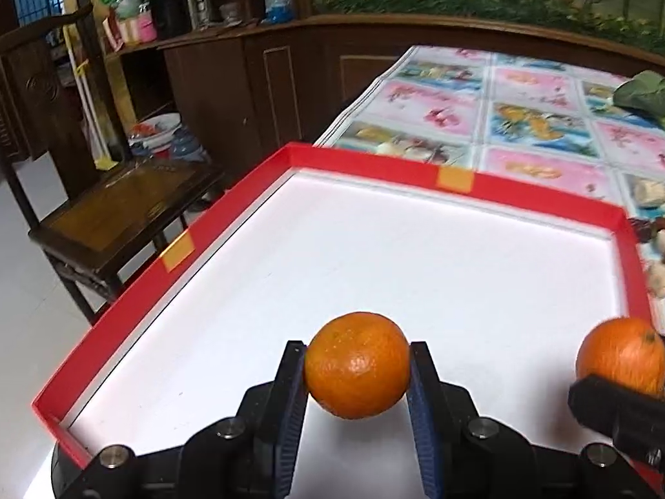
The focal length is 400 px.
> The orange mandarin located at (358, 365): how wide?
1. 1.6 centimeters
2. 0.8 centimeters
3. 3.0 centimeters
3
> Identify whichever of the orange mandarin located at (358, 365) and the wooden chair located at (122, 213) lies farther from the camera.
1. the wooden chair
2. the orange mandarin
1
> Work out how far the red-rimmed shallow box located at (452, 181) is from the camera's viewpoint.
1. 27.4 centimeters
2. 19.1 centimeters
1
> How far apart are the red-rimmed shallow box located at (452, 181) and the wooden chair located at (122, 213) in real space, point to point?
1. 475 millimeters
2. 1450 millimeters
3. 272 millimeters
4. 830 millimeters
4
